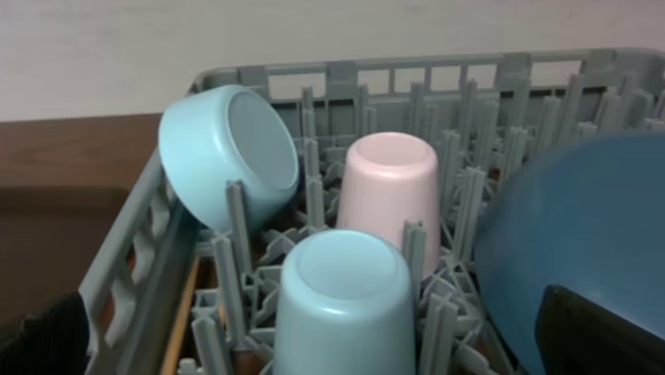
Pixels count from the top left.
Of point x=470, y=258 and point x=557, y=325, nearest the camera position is point x=557, y=325.
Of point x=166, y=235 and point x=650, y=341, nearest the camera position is point x=650, y=341.
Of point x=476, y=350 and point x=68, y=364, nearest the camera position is point x=68, y=364.
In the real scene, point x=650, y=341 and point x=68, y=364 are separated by 10.3 cm, point to point.
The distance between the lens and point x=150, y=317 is 24.5 cm.
